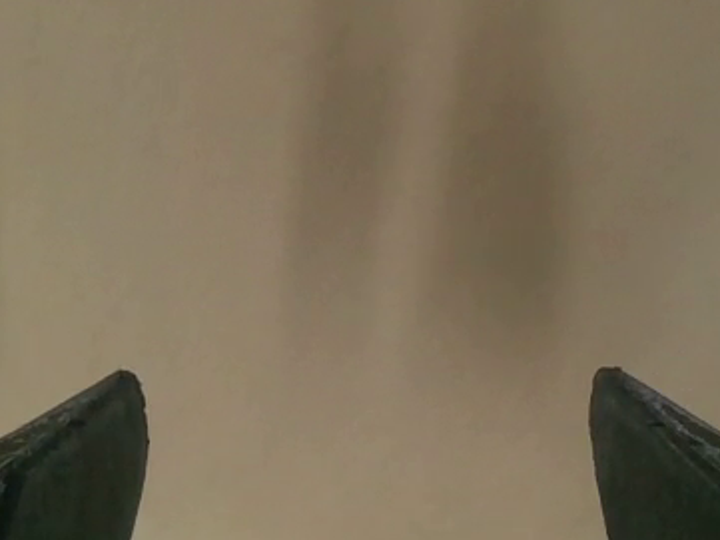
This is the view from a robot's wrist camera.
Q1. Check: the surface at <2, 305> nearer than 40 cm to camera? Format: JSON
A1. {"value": true}

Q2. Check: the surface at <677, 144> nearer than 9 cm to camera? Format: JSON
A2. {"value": false}

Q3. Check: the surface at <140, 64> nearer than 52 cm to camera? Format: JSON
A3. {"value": true}

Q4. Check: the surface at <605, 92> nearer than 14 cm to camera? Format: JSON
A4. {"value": false}

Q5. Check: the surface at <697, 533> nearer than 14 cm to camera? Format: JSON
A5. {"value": true}

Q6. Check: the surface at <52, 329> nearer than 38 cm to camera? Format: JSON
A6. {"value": true}

